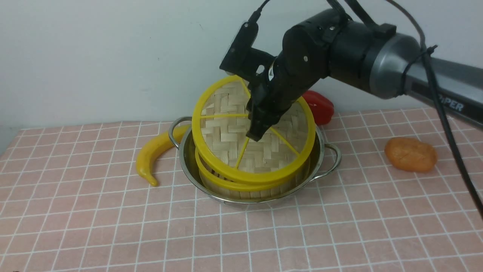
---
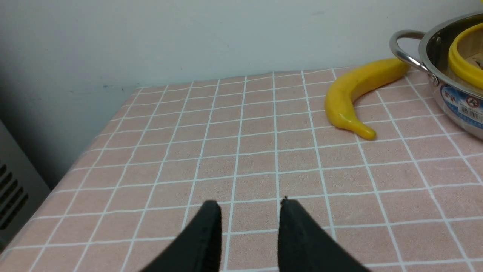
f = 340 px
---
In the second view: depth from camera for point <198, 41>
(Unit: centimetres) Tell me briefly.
52.8 centimeters or so.
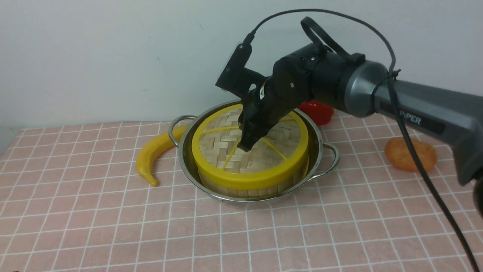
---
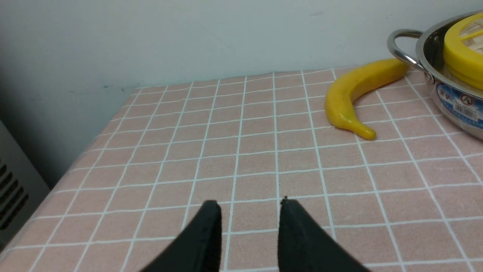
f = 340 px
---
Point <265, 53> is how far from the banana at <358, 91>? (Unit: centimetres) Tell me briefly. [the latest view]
16.6 centimeters
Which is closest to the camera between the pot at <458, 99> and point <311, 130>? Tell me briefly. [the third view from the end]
The pot at <458, 99> sits closer.
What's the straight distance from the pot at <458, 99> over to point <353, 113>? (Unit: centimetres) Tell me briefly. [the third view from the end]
Straight line: 10.3 centimeters.
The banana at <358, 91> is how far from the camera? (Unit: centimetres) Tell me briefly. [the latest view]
Roughly 43.3 centimeters from the viewpoint.
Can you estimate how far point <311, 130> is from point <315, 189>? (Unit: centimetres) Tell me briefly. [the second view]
I get 9.9 centimeters.
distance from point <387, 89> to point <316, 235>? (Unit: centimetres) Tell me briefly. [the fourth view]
Straight line: 41.2 centimeters.
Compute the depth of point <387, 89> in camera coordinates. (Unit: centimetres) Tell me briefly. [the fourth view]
Somewhere near 45.3 centimeters.
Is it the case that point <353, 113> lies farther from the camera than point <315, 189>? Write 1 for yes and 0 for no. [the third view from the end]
1
